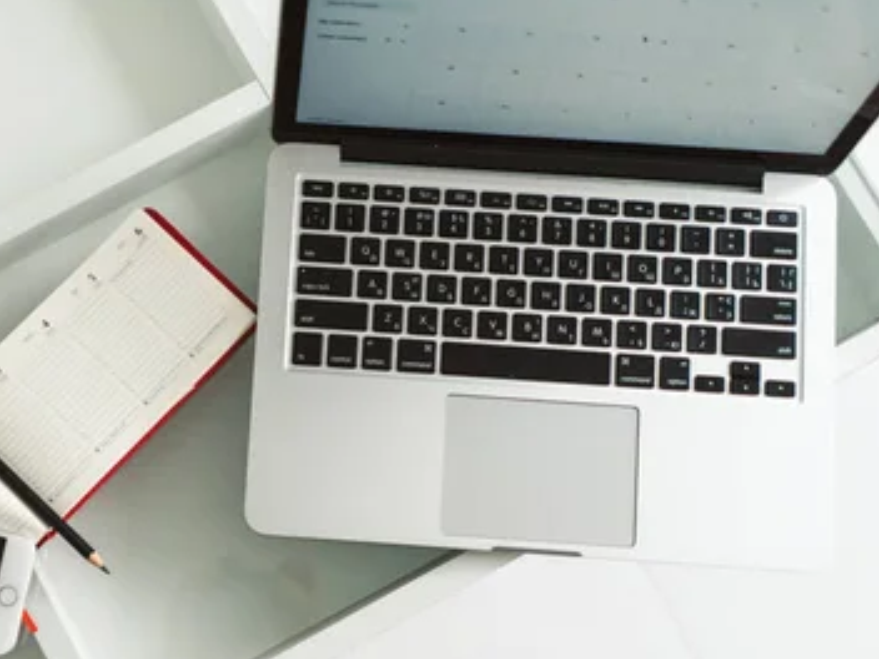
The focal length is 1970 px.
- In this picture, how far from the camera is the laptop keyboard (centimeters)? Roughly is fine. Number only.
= 108
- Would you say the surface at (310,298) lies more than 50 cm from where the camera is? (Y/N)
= Y.
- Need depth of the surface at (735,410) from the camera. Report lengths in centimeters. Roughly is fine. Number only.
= 107
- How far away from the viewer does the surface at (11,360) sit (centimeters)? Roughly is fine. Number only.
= 107
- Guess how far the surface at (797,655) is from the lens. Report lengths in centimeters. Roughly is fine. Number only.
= 137
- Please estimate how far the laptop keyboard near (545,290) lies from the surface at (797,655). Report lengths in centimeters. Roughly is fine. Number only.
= 43
